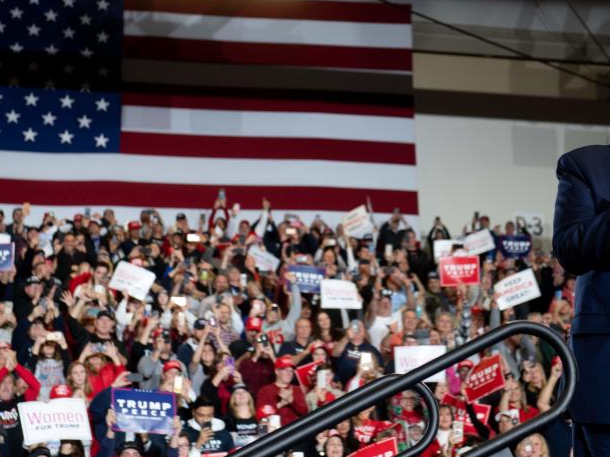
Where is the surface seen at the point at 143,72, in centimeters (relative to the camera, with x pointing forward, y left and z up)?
(1743, 231, 224)

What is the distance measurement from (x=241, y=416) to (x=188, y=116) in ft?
28.4

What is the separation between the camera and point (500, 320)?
12.7m

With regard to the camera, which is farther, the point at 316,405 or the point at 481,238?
the point at 481,238

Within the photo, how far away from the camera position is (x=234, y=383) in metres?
10.1

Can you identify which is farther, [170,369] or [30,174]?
[30,174]

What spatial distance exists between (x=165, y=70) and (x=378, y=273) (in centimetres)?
567

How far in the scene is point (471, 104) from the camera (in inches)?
732

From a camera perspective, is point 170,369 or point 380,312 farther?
point 380,312

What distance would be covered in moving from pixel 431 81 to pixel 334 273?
621cm

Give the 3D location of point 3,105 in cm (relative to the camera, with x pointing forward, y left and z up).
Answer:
(1661, 411, 168)

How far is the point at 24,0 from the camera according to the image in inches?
661

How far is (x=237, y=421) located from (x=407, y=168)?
868 cm

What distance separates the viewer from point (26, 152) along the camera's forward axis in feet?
54.3

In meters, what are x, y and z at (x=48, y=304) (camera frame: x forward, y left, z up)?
(10.95, 2.31, -0.68)

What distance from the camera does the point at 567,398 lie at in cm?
244

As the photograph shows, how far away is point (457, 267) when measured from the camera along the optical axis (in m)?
12.9

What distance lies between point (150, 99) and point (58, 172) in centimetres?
174

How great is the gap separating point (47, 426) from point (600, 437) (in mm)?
6579

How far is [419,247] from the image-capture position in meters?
15.3

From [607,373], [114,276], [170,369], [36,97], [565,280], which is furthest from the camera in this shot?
[36,97]

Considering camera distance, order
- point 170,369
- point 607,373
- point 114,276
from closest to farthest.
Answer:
point 607,373 → point 170,369 → point 114,276

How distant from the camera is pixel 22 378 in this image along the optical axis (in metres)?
9.48
